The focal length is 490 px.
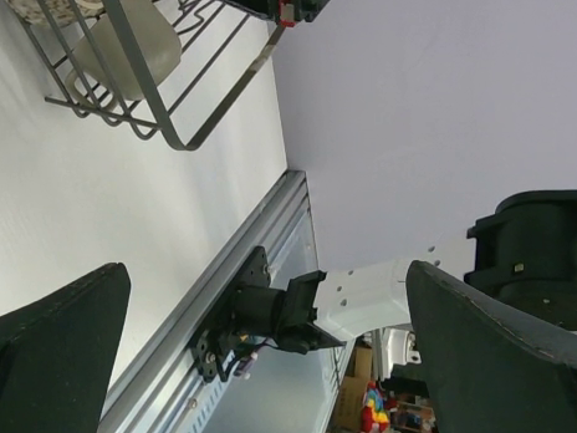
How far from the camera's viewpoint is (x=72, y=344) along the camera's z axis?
10.6 cm

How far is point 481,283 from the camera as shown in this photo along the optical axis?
373 millimetres

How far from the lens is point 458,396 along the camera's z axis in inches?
4.36

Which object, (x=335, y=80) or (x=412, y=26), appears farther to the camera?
(x=335, y=80)

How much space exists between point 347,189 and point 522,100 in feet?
0.97

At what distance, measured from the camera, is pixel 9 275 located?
0.32 m

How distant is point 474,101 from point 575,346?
67.0cm

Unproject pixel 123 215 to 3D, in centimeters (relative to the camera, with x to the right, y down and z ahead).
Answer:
(-14.5, -0.1, 42.1)

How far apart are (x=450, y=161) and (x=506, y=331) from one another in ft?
2.29

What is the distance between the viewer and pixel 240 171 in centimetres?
63.2

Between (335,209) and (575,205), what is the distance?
51.2 cm

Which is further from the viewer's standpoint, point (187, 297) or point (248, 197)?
point (248, 197)

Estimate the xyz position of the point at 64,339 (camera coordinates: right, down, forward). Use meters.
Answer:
(-0.048, 0.026, 0.102)

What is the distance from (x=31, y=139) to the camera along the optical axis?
1.067ft

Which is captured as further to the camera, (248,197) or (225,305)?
(248,197)

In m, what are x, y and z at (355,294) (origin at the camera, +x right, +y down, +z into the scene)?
(0.067, 0.079, 0.500)

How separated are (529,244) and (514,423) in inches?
12.24

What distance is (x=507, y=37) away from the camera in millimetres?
638

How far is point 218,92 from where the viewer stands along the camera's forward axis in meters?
0.56

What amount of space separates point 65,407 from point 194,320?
44.7 centimetres

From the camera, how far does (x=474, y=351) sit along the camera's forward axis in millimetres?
102

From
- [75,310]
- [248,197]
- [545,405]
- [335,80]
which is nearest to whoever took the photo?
[545,405]

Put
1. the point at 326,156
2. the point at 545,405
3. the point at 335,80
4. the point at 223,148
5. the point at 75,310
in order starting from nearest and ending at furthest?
the point at 545,405 < the point at 75,310 < the point at 223,148 < the point at 335,80 < the point at 326,156
